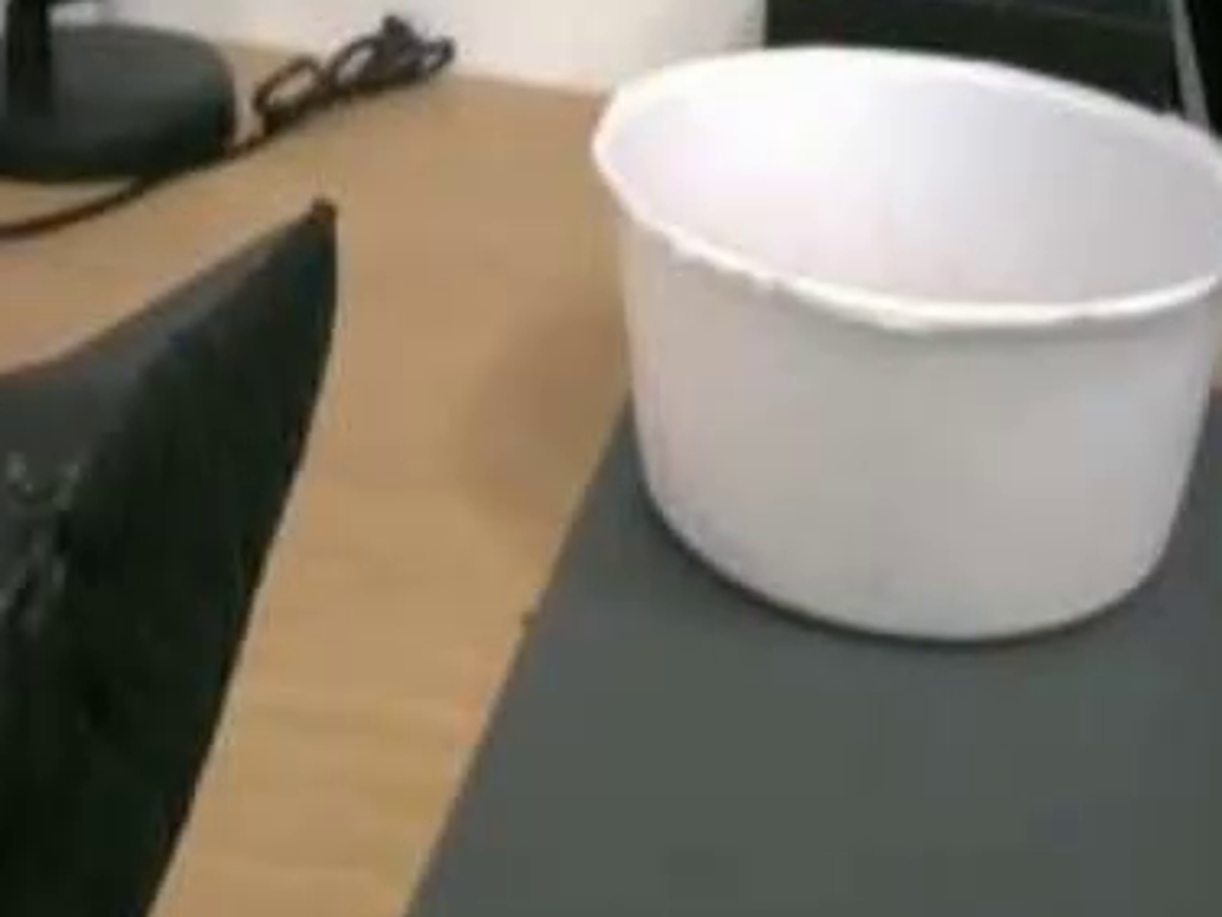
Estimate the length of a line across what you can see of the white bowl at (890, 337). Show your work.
True size ≈ 18.0 cm
Opposite edges: (626, 268), (1201, 419)
Size in pixels = √((1201 - 626)² + (419 - 268)²) = 594 px
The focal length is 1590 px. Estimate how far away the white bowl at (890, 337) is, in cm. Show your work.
Depth = focal length × true size / size in pixels = 1590 × 18.0 / 594 = 48.2 cm
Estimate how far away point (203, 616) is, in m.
0.107
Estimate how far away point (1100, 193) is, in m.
0.606
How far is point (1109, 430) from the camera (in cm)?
46.5
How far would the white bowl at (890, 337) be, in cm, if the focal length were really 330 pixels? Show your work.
Depth = focal length × true size / size in pixels = 330 × 18.0 / 594 = 10.0 cm
